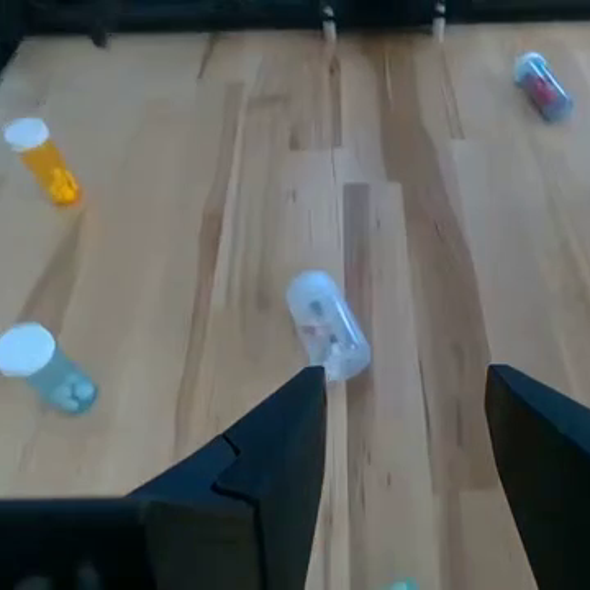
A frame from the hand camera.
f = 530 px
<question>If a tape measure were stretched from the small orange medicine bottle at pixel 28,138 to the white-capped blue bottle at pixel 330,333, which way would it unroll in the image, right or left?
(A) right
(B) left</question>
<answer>A</answer>
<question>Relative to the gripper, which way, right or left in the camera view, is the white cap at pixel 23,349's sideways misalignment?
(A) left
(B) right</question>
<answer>A</answer>
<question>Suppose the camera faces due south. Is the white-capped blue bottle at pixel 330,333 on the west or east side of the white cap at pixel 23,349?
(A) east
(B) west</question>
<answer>B</answer>
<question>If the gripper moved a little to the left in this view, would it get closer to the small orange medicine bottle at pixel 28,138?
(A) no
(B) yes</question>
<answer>B</answer>
